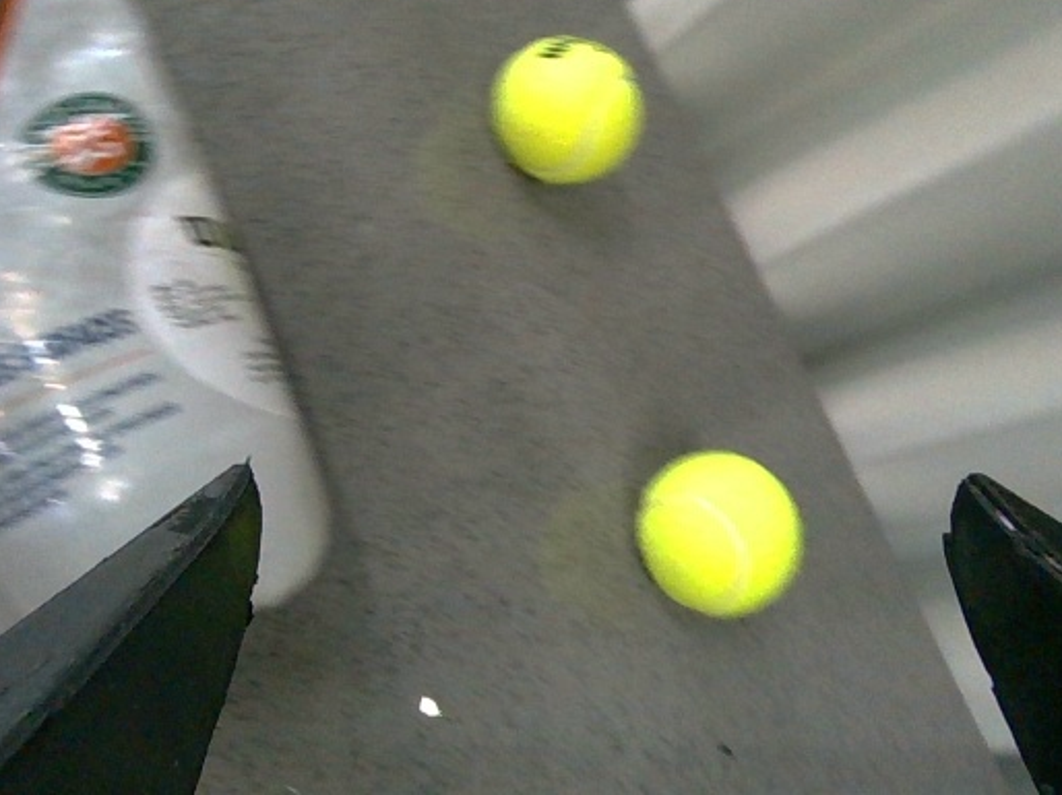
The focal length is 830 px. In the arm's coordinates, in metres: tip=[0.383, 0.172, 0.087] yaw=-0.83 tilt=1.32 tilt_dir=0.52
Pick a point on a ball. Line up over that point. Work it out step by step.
Ball: at (720, 531)
Where the gripper would land: (65, 766)
Error right in the picture ≈ 0.197 m
Error up in the picture ≈ 0.102 m
Picture right, in the arm's axes = (cos(yaw), sin(yaw)) = (cos(-0.83), sin(-0.83)) = (0.675, -0.738)
Picture up, in the arm's axes = (-sin(yaw), cos(yaw)) = (0.738, 0.675)
Move = error right × picture right + error up × picture up = 0.197 × (0.675, -0.738) + 0.102 × (0.738, 0.675) = (0.208, -0.077) m
Goal = tip + move = (0.383, 0.172) + (0.208, -0.077) = (0.591, 0.095) m
Distance to move = √(0.208² + (-0.077)²) = 0.222 m
Already lined up (within 0.02 m)? 0.222 ≥ 0.02, so no
